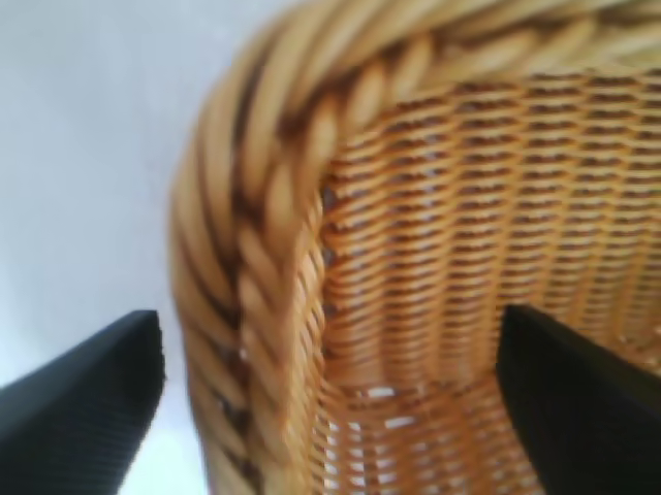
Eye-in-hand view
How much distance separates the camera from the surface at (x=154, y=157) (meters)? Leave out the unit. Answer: 0.154
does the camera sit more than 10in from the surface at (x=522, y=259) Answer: Nope.
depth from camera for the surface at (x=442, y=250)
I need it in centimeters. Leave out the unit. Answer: 17.7
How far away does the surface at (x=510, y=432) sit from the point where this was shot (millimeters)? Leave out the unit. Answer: 214
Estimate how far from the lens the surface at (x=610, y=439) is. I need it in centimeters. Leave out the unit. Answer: 8.1
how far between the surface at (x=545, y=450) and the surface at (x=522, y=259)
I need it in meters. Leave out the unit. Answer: 0.095
